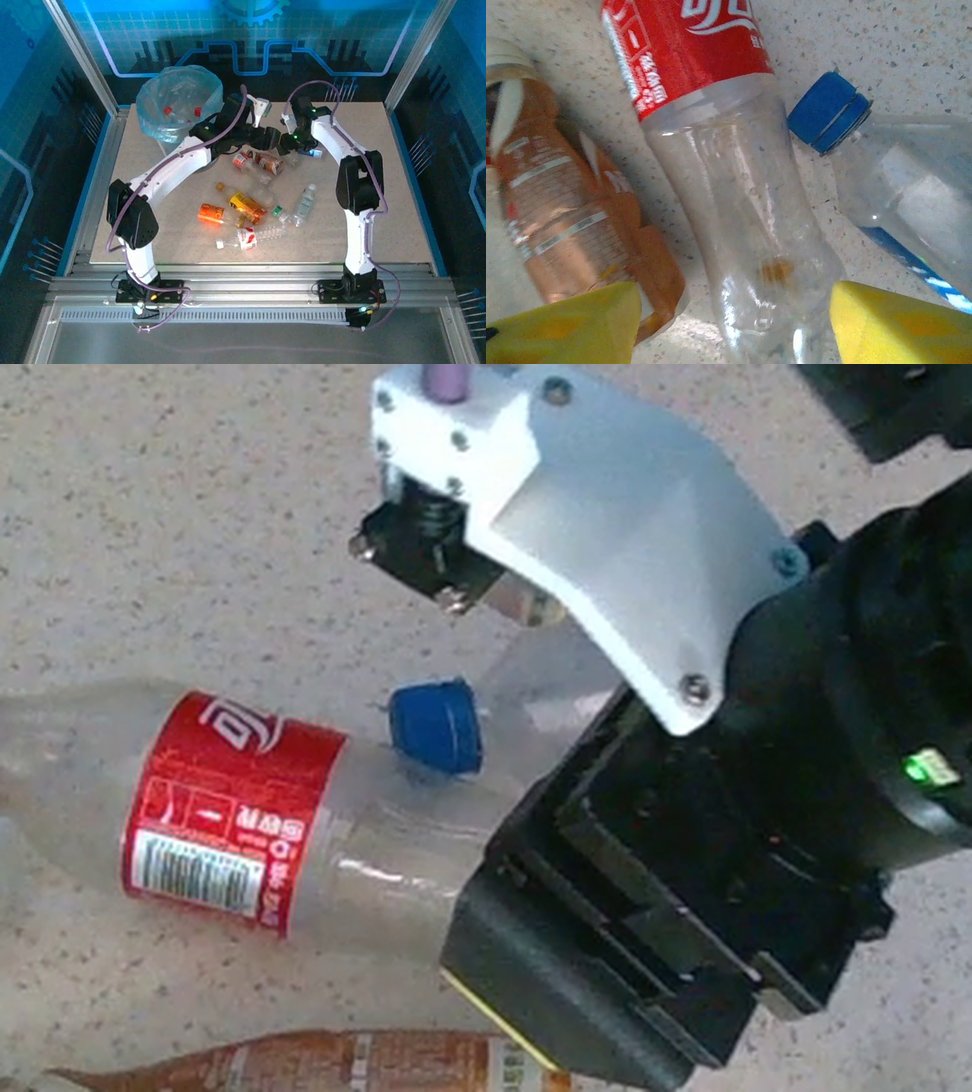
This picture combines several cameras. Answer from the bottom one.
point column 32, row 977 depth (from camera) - 34 centimetres
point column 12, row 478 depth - 42 centimetres
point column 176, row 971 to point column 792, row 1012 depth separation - 14 centimetres
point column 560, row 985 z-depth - 22 centimetres
